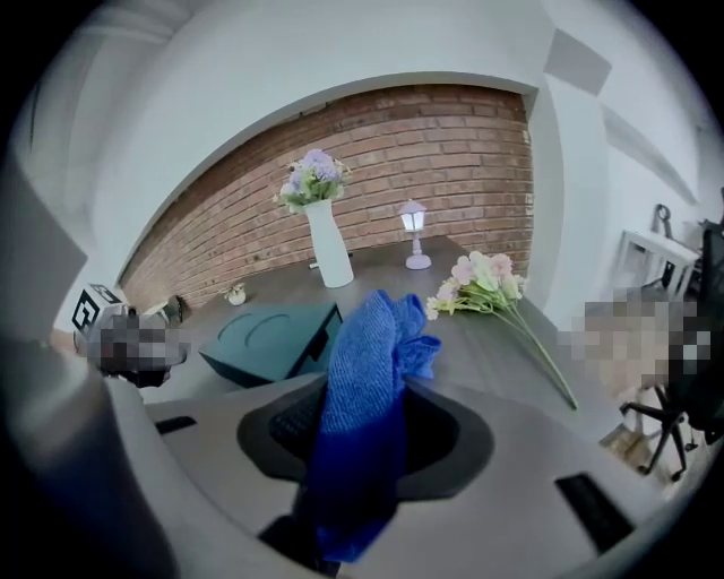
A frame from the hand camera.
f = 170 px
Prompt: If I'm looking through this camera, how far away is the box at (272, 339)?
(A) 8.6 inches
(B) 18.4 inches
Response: A

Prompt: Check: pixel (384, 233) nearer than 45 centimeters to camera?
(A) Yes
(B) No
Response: B

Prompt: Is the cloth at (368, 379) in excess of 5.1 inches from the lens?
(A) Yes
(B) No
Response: B

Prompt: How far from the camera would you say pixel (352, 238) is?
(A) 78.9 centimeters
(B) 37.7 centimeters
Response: A

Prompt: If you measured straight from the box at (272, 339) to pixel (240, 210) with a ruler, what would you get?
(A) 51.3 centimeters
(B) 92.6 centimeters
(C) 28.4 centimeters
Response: B

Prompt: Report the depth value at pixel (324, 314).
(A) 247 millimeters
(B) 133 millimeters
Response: A

